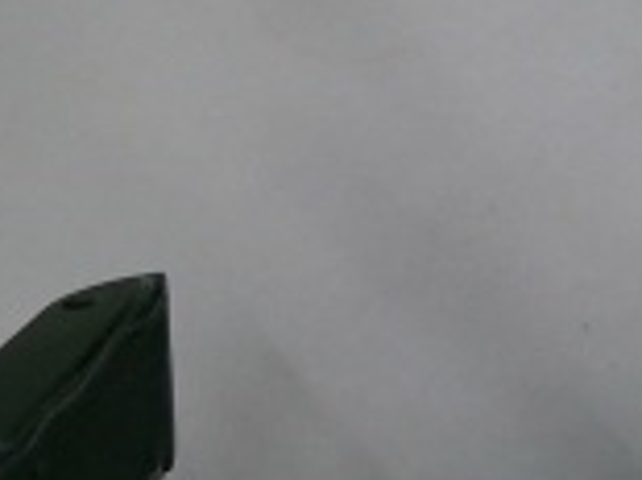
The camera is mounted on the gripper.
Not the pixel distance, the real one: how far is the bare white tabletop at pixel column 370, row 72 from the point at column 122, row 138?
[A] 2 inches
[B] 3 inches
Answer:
[A] 2 inches
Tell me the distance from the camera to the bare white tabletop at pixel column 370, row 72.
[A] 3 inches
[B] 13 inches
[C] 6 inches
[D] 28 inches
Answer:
[C] 6 inches
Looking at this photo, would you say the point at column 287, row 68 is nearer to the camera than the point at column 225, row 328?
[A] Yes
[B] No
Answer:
[B] No
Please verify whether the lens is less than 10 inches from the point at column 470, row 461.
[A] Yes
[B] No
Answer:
[A] Yes
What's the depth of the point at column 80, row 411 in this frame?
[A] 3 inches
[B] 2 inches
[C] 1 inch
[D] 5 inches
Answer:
[A] 3 inches
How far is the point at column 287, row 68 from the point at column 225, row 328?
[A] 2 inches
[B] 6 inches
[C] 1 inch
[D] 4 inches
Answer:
[A] 2 inches
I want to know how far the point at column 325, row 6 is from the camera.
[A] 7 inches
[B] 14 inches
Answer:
[A] 7 inches
